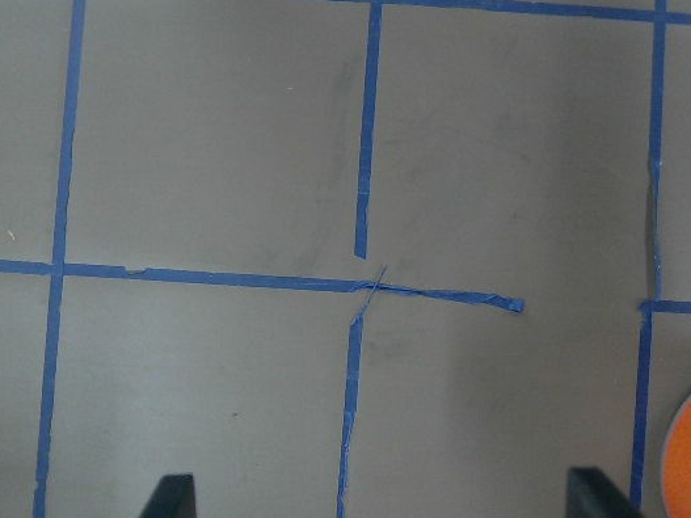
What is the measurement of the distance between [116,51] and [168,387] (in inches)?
10.93

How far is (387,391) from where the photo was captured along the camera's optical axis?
497 millimetres

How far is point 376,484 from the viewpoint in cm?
49.5

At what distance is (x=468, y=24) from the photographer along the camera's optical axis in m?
0.506

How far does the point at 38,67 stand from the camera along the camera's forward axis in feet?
1.616

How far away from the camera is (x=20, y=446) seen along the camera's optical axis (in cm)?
48.5

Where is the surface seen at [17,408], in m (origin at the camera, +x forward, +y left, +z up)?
(0.486, 0.266, -0.121)

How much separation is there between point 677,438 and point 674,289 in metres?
0.120

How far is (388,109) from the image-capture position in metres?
0.502

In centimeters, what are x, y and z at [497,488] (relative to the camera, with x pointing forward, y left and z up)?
(49.8, -12.4, -18.8)

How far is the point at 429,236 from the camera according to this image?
501 millimetres

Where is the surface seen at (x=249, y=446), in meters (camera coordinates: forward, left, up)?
(0.492, 0.078, -0.153)

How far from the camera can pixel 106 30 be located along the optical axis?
49.5 cm

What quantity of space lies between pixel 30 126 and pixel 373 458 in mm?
389

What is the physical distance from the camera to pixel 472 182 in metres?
0.503

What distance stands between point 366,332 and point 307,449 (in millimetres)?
106

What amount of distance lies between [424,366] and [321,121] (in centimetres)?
21.7

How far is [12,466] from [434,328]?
0.361m
